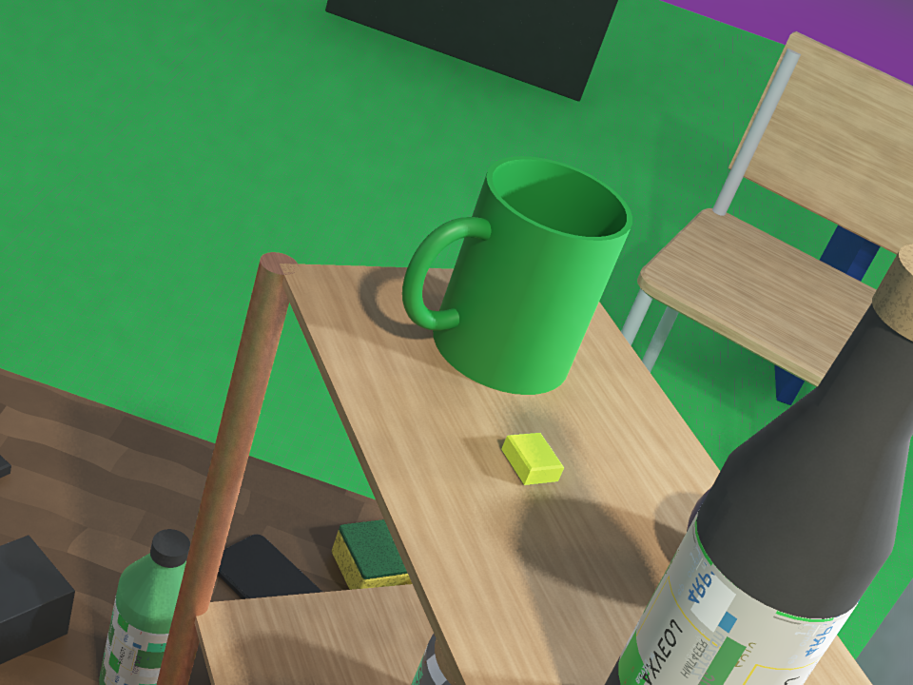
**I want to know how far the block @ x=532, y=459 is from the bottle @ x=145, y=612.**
Approximately 21.2 inches.

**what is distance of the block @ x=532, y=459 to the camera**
Maybe 24.2 inches.

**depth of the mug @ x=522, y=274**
About 24.9 inches.

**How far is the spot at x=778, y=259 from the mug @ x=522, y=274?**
They're about 79.5 inches apart.

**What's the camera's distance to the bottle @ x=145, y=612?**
The camera is 41.0 inches from the bottle @ x=145, y=612.

